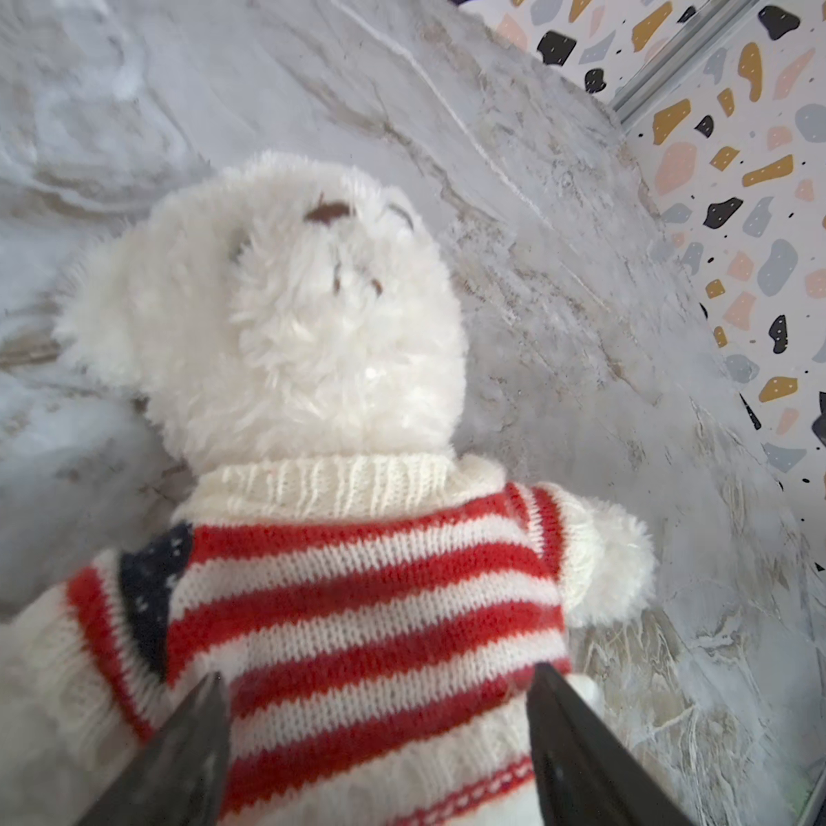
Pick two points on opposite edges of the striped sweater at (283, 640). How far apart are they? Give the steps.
Real size ≈ 13.2 cm
Edges: (27, 640), (565, 640)
Apparent size = 565 - 27 = 538 px
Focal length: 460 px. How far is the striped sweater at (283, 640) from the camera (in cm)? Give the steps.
Depth = focal length × real size / apparent size = 460 × 13.2 / 538 = 11.3 cm
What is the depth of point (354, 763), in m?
0.102
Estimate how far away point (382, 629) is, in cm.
11.2
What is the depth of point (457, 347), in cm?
14.8
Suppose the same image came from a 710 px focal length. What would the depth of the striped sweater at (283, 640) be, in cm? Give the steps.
Depth = focal length × real size / apparent size = 710 × 13.2 / 538 = 17.4 cm
